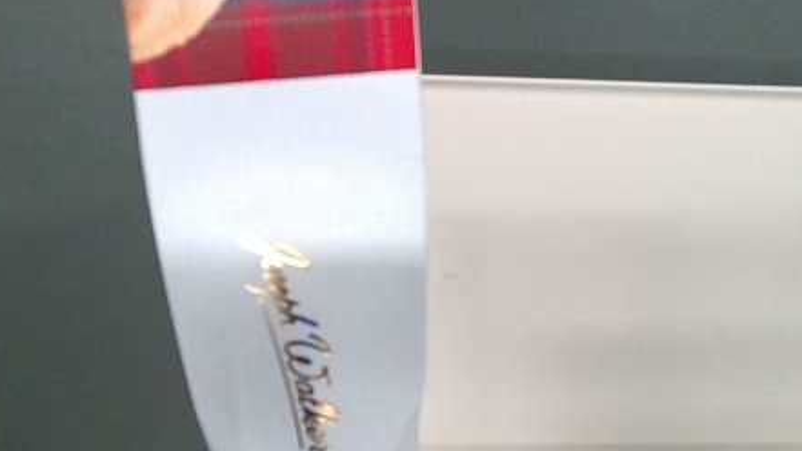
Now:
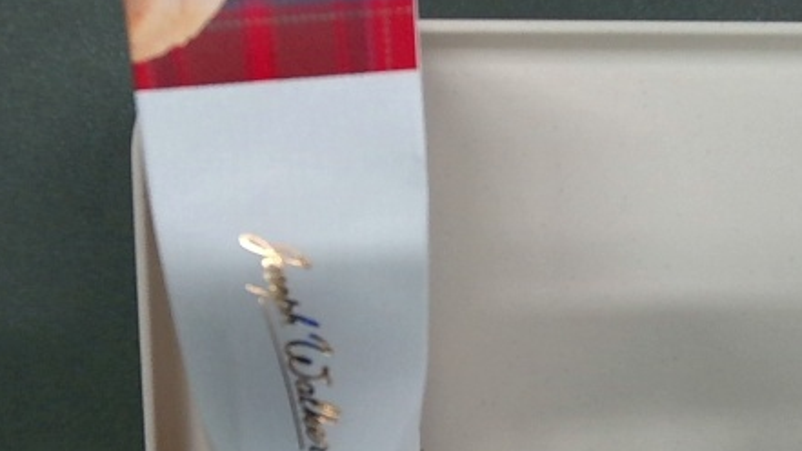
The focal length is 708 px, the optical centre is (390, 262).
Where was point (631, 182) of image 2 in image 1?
[593, 141]
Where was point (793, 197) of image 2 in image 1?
[662, 148]
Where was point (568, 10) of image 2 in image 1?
[569, 67]
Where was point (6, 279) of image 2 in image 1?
hidden
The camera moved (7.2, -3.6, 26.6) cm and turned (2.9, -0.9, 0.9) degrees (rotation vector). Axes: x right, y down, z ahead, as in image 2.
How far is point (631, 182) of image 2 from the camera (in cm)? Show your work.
In image 1: (593, 141)
Lens distortion: small
Without the rotation = (593, 141) rotated by (-2.9, 0.9, -0.9) degrees = (602, 174)
Parallax in x = 602 - 631 = -29 px
Pixels from centre = 602 - 390 = 212 px
Depth = (focal length · move right - pixels from centre · move ahead) / parallax = (708 · 7.2 - 212 · 26.6) / (-29) = (5097.6 - 5639.2) / (-29) = -541.6 / (-29) = 18.7 cm
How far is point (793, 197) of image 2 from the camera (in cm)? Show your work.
In image 1: (662, 148)
Lens distortion: small
Without the rotation = (662, 148) rotated by (-2.9, 0.9, -0.9) degrees = (671, 180)
Parallax in x = 671 - 793 = -122 px
Pixels from centre = 671 - 390 = 281 px
Depth = (focal length · move right - pixels from centre · move ahead) / parallax = (708 · 7.2 - 281 · 26.6) / (-122) = (5097.6 - 7474.6) / (-122) = -2377 / (-122) = 19.5 cm
